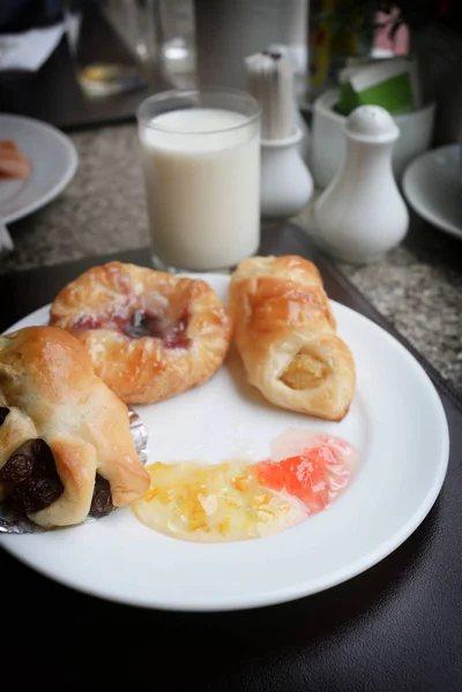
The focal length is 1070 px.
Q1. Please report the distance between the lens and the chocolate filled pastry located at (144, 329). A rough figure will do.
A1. 51 centimetres.

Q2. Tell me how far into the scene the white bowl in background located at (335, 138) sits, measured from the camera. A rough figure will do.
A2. 65 centimetres.

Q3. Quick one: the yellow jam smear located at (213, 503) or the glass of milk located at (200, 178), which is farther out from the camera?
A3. The glass of milk.

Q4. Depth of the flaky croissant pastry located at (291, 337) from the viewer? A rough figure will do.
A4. 48 centimetres.

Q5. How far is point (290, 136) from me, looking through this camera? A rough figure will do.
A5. 62 centimetres.

